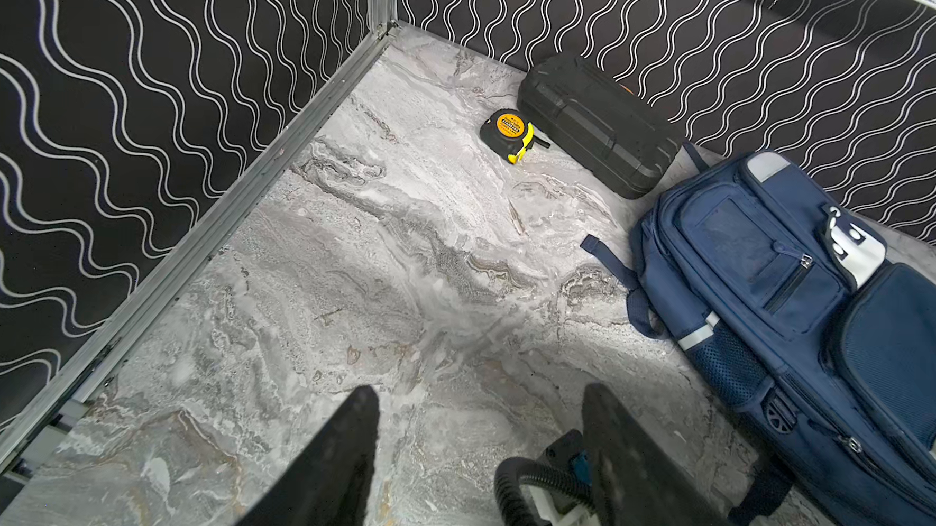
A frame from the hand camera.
Question: How far does the hand have to reach forward to get level with the backpack at x=830, y=345?
Answer: 20.3 cm

Question: How big is the sideways gap from the hand to the backpack at x=830, y=345, and which way?
Answer: 35.4 cm right

